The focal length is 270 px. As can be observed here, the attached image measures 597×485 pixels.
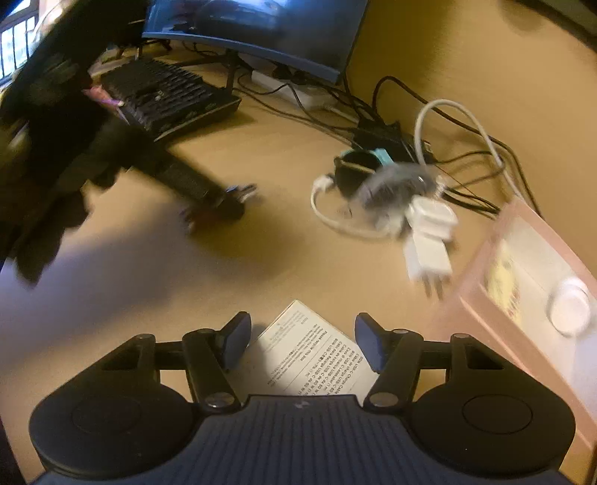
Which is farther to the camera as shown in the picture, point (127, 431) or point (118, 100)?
point (118, 100)

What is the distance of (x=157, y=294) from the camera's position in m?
0.17

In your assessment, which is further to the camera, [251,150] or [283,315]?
[251,150]

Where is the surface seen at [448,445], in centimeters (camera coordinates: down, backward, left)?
(3.7, -3.9, -2.9)

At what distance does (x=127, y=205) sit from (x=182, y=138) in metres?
0.14

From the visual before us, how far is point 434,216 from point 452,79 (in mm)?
233

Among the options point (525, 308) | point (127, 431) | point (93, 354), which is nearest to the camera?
point (127, 431)

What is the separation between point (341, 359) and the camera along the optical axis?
16.7cm

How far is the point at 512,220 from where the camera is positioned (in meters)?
0.25

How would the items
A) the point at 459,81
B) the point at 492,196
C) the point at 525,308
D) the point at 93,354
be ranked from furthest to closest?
the point at 492,196 → the point at 459,81 → the point at 525,308 → the point at 93,354

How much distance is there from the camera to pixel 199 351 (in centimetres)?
8.1

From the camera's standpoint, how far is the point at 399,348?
0.271 feet

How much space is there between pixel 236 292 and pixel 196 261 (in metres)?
0.04

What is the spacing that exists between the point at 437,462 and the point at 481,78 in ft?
1.32

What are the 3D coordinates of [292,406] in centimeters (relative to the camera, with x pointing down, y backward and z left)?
(3.4, -5.5, 0.1)

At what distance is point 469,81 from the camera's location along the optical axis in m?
0.26

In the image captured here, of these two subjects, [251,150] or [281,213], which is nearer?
[281,213]

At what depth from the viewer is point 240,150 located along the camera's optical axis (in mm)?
307

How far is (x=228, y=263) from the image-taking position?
0.661ft

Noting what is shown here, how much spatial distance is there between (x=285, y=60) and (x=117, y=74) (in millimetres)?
393

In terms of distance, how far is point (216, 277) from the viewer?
0.631 feet

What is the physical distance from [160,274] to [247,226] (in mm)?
82

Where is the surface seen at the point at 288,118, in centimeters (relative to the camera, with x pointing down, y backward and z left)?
(-20.7, -38.6, 1.5)
